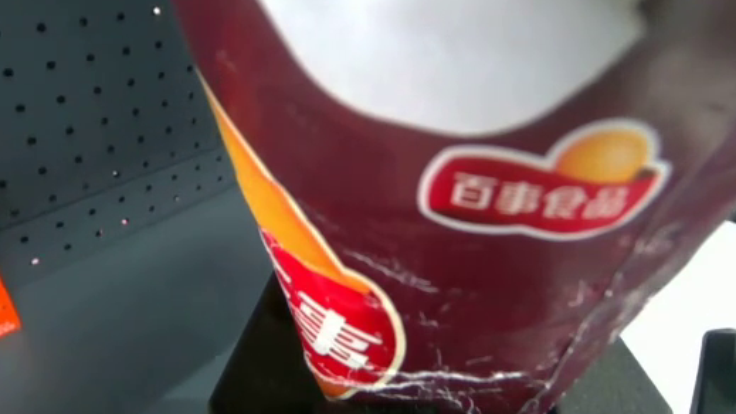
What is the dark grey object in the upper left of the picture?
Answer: A perforated metal panel
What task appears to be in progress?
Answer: Apparently handling a packaged food item
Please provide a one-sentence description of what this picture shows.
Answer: A worn maroon package with red and orange logos bearing Chinese characters is seen very close to the camera, with a dark grey perforated panel behind it on the left.
Would you say the perforated back panel located at (48, 90) lies more than 70 centimetres from where the camera is?
Answer: No.
Out of point (97, 390) and point (37, 260), which one is the farther away?
Answer: Point (37, 260).
camera-to-point (254, 247) minus camera-to-maroon chip can located at (516, 231) (cm)?
Answer: 38.4 centimetres.
What is the distance between the camera and point (0, 197) (cm)?
Answer: 30.7 centimetres.
